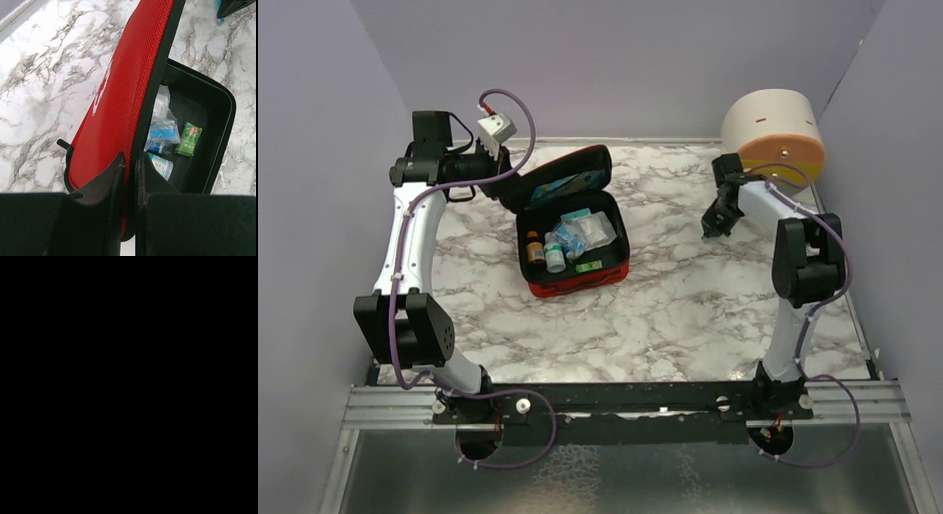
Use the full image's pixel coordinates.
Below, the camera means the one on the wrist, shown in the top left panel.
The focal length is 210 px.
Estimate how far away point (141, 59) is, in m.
0.13
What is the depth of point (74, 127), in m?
0.41
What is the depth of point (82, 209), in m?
0.04
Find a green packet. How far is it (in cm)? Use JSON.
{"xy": [188, 138], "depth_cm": 40.1}
